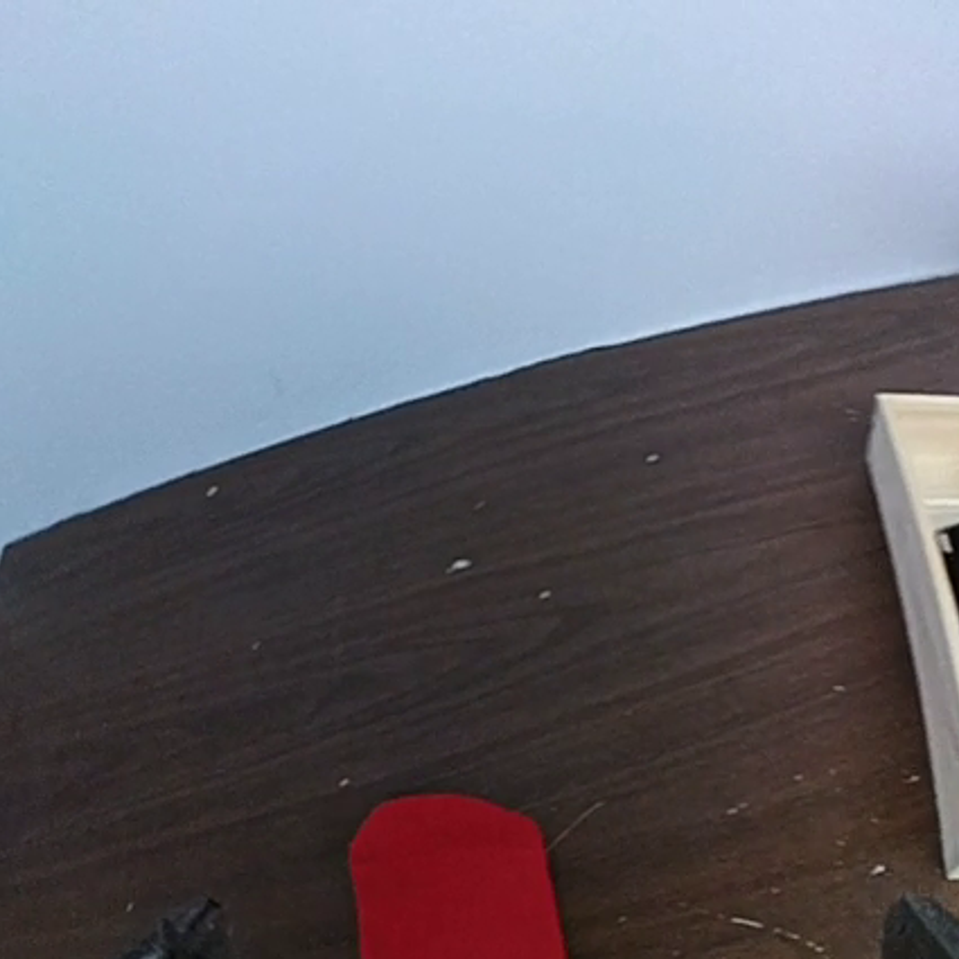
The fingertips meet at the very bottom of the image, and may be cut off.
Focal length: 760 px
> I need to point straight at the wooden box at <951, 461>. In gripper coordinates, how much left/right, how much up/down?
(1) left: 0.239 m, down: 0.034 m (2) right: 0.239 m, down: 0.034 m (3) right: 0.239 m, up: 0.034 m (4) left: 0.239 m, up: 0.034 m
2
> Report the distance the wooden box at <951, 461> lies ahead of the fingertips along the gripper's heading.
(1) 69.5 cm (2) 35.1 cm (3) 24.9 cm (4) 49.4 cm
2
